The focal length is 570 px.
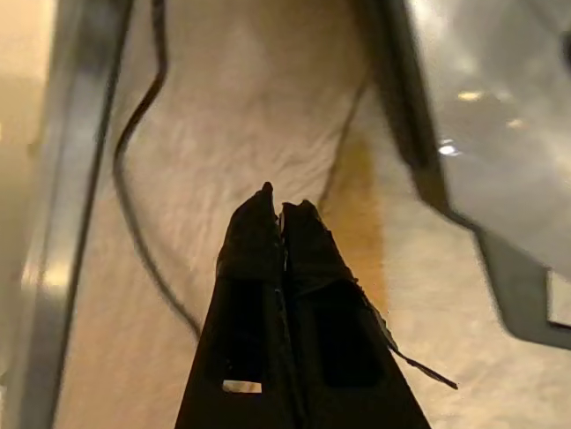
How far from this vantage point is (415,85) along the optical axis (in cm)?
28.7

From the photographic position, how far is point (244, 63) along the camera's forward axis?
1.607 ft

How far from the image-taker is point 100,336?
1.894 feet

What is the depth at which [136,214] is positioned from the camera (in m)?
0.526

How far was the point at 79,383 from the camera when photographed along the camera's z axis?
0.599 m

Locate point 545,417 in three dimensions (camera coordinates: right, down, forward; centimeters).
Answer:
(34.1, 26.8, 79.3)

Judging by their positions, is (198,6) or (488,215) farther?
(198,6)

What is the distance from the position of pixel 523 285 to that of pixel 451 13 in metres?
0.185

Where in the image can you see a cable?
[122, 146]

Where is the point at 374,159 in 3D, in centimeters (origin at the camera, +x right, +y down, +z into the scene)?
(8.0, -5.3, 56.1)

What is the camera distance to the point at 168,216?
1.758 feet

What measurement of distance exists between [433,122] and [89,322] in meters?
0.416

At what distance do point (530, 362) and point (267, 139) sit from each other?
17.98 inches

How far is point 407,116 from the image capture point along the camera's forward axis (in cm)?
30.6

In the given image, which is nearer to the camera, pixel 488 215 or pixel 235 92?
pixel 488 215

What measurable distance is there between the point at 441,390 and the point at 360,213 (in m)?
0.288

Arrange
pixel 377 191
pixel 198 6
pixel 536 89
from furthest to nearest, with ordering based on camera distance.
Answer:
1. pixel 377 191
2. pixel 198 6
3. pixel 536 89

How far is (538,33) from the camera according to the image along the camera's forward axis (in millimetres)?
289
